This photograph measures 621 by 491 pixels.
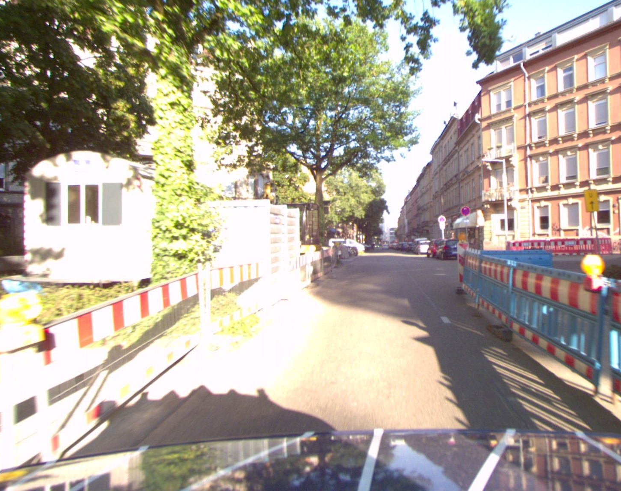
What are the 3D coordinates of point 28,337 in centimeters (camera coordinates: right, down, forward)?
(-375, 126, 619)

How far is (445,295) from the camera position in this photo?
9.80 meters

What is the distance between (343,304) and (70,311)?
520 cm

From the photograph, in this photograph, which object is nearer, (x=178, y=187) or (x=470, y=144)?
(x=178, y=187)

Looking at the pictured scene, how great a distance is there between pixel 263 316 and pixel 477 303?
4.20 metres

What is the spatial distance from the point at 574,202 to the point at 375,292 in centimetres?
2244

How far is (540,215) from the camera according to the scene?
27.6 meters

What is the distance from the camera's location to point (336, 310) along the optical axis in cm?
881

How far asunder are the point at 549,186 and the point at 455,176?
17910 mm

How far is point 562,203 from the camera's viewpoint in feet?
84.4

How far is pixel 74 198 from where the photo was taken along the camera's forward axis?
9.41 m

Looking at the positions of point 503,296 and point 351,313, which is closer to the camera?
point 503,296

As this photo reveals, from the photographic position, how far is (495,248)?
31042 mm

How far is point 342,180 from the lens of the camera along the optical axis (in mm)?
58923

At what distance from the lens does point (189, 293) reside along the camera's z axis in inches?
201

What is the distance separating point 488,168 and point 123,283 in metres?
30.5

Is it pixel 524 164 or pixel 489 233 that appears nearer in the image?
pixel 524 164

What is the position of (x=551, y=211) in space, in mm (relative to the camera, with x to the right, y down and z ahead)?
(18118, -2457, 26517)

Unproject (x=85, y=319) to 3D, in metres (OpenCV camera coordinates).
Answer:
(-3.30, 1.11, 6.66)

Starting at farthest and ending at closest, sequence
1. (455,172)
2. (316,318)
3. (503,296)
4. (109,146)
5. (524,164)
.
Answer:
(455,172) > (524,164) > (109,146) > (316,318) > (503,296)

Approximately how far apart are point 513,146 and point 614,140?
26.1 ft

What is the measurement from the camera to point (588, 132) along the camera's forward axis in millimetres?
23837

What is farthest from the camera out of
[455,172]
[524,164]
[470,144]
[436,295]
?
[455,172]
